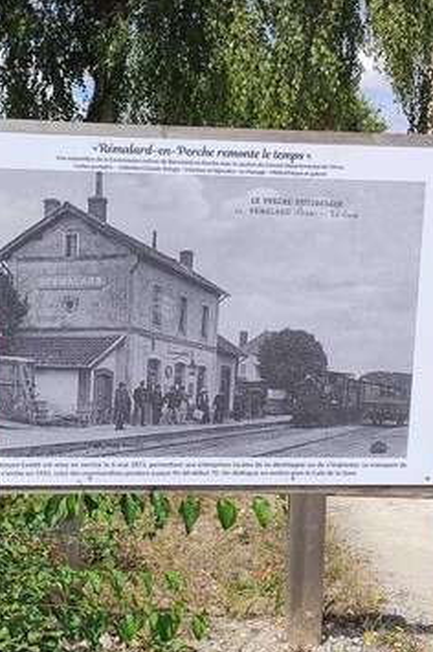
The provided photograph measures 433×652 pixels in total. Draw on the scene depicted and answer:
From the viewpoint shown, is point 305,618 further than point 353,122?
No

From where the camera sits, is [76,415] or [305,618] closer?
[76,415]

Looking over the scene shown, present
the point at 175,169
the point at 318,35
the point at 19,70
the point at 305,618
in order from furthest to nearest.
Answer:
1. the point at 19,70
2. the point at 318,35
3. the point at 305,618
4. the point at 175,169

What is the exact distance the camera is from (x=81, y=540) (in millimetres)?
3613

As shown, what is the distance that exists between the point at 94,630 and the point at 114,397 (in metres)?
0.67

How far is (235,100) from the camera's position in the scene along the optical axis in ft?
31.3

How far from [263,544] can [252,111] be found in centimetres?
531

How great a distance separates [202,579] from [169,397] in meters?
2.42

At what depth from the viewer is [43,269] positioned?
2560 mm

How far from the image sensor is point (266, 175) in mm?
2594

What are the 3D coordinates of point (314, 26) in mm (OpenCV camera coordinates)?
(872, -2657, 9111)

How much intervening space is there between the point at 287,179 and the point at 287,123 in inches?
282

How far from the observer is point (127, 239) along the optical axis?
8.47ft

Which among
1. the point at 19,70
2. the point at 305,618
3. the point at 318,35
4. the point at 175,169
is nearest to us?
the point at 175,169

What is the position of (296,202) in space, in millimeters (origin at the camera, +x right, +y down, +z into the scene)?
(206, -317, 2628)

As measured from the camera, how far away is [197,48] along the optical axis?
10729 millimetres

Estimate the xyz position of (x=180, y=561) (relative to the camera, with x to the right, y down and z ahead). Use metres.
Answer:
(-0.18, 1.18, 5.03)

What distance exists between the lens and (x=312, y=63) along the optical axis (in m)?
9.10

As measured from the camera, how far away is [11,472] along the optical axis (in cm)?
261

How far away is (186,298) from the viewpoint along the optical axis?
2.64 meters

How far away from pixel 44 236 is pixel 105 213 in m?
0.16

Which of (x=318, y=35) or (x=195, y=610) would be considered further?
(x=318, y=35)

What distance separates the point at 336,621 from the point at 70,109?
8.85 m
